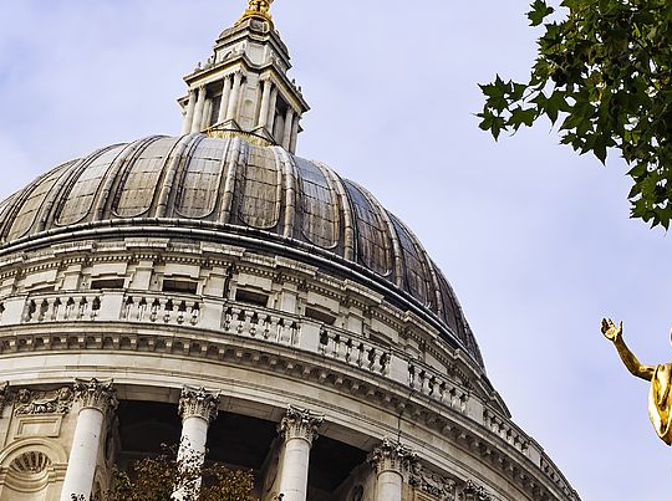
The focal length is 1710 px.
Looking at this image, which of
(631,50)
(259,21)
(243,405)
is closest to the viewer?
(631,50)

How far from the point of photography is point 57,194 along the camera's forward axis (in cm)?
5596

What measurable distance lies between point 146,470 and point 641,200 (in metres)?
10.1

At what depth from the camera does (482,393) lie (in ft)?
180

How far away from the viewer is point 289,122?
222 feet

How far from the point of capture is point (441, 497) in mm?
45040

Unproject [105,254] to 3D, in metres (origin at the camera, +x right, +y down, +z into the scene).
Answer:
(-6.94, 0.12, 51.81)

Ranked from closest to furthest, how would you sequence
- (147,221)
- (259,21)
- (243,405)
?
(243,405) → (147,221) → (259,21)

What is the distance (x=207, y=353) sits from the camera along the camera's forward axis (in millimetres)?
44146

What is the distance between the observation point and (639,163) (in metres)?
16.9

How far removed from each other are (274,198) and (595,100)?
38.6m

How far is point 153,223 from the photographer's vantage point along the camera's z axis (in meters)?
52.9

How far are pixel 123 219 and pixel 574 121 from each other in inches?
1506

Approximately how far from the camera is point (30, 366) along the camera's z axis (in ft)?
146

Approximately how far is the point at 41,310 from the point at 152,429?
14.2 feet

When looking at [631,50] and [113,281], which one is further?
[113,281]

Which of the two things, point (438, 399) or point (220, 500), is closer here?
point (220, 500)

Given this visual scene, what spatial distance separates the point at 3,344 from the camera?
147 ft

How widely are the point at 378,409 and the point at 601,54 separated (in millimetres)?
29120

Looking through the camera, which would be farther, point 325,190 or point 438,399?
point 325,190

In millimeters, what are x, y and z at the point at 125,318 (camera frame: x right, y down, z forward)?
(-5495, 1787, 44788)

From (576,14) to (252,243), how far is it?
35971mm

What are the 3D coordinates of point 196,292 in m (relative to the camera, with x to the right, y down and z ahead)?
(-4.13, 1.25, 50.64)
